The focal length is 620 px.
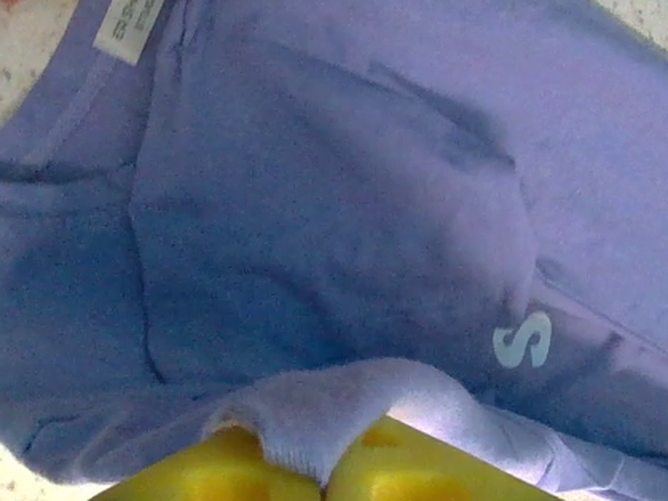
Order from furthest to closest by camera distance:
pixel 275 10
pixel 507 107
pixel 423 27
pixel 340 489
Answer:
pixel 507 107 > pixel 423 27 > pixel 275 10 > pixel 340 489

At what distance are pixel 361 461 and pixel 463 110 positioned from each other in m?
0.220

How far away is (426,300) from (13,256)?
0.167 meters

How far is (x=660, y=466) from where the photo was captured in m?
0.355

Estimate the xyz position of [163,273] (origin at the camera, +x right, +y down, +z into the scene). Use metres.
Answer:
(-0.066, 0.009, 0.239)

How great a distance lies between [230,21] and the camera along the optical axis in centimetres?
22.7

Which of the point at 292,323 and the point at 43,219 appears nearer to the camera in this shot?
the point at 43,219

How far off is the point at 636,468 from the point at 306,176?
24.5 centimetres

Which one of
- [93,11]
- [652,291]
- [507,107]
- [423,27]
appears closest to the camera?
[93,11]

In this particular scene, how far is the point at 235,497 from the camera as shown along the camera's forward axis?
7.3cm

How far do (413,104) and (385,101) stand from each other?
0.013 m

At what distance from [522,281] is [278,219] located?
0.116 meters

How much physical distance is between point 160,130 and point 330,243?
8.2 cm

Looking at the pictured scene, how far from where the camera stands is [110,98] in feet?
0.722

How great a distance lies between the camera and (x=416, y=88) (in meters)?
0.259

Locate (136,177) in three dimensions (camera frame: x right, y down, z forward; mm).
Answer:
(-74, -27, 229)

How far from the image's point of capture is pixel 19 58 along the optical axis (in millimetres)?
207

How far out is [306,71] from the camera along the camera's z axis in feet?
0.781

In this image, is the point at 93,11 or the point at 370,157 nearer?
the point at 93,11

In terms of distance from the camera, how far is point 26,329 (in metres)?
0.224

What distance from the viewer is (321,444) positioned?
0.076 m

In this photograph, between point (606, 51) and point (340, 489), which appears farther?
point (606, 51)

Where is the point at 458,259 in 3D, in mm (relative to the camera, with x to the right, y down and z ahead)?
(54, 4, 272)
